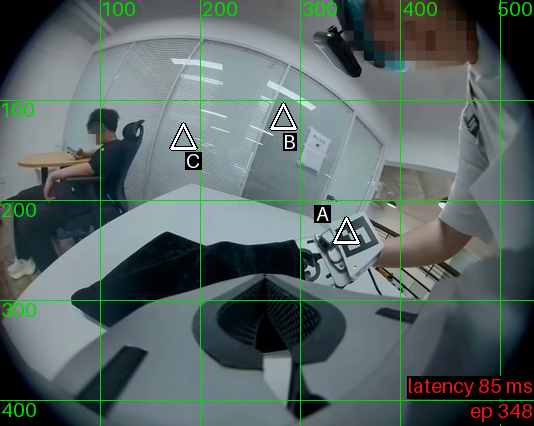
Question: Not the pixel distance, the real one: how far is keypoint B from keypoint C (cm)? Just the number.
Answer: 107.2

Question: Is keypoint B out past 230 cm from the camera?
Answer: No.

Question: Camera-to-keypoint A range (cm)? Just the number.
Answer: 18.1

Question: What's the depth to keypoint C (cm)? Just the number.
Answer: 102.0

